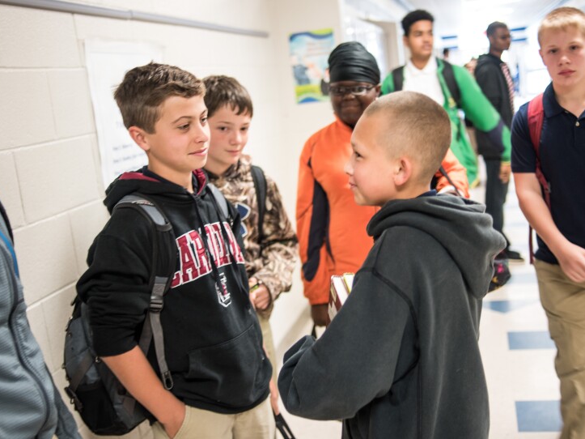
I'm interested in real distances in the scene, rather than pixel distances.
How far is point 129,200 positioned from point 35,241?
1.25 ft

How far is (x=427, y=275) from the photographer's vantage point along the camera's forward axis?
1123 mm

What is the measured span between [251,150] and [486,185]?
2295 millimetres

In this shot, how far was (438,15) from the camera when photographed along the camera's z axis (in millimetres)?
19109

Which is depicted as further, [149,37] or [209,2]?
[209,2]

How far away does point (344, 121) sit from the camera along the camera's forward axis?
2.21 m

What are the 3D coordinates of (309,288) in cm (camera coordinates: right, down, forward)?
(7, 27, 229)

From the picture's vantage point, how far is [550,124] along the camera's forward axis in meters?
2.09

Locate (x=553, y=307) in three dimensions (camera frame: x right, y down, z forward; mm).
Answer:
(970, 327, 2199)

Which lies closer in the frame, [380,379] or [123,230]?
[380,379]

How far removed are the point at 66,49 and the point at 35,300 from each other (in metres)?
0.77

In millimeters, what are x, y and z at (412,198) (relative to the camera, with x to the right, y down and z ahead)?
(249, -45, 1230)

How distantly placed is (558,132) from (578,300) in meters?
0.61

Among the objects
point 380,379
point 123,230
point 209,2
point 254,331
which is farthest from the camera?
point 209,2

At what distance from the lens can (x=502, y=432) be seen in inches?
101

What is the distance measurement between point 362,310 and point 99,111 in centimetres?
131

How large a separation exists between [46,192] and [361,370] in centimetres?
110

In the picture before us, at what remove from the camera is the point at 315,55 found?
3936 mm

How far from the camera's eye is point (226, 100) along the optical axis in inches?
77.4

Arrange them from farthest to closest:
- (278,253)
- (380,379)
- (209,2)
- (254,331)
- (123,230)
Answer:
1. (209,2)
2. (278,253)
3. (254,331)
4. (123,230)
5. (380,379)

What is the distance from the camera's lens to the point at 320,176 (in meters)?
2.20

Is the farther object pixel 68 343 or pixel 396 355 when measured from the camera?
pixel 68 343

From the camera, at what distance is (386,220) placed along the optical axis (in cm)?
118
